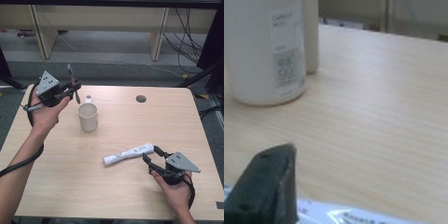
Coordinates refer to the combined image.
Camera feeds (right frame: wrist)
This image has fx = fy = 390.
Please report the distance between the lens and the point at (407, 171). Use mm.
approximately 249 mm
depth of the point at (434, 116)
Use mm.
approximately 317 mm
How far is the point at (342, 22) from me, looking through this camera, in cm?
approximately 193.9 cm
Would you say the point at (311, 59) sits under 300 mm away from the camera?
no
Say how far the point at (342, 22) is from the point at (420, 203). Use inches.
approximately 70.4 in
